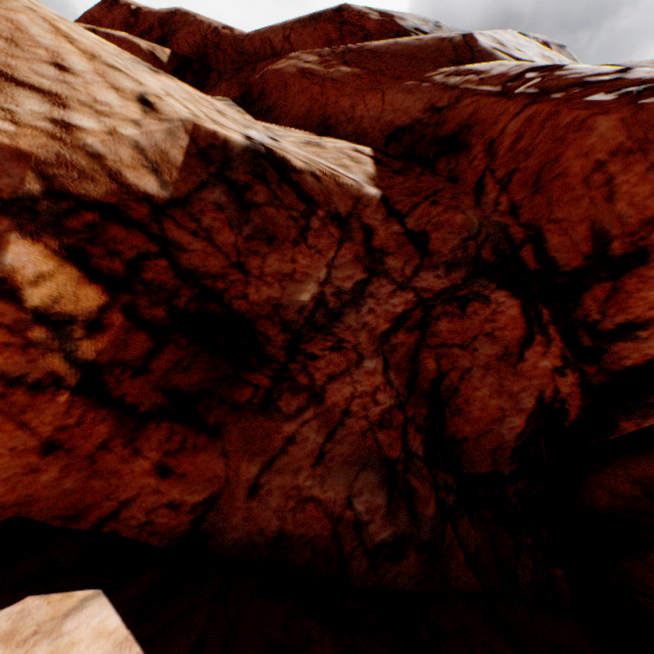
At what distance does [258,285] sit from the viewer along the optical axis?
14.8 feet

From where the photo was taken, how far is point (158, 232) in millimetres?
3975

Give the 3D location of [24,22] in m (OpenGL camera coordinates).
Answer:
(-3.64, 3.65, -3.93)

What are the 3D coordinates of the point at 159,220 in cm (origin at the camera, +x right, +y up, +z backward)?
(-204, 130, -398)

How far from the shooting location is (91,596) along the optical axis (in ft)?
10.4

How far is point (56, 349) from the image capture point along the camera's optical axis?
3.21 metres

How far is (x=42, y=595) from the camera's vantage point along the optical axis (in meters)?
3.07

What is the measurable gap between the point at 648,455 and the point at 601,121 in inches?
247

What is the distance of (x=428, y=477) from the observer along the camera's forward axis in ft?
16.3

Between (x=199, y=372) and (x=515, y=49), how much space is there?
12282 mm

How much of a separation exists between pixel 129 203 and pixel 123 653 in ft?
14.0

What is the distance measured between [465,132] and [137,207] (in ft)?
20.4

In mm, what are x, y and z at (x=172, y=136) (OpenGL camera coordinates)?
(-1946, 2395, -4109)

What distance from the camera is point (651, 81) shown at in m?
4.94

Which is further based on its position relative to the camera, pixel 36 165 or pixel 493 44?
pixel 493 44

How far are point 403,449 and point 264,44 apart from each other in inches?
639

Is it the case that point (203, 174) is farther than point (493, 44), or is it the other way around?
point (493, 44)

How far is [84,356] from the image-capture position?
3428 millimetres

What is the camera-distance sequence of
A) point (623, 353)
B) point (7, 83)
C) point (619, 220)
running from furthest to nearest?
point (623, 353), point (619, 220), point (7, 83)

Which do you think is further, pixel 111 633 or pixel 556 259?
pixel 556 259

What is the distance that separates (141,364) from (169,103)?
11.2 ft

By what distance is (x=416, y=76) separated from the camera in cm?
848

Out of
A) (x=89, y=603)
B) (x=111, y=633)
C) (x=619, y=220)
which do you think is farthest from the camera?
(x=619, y=220)
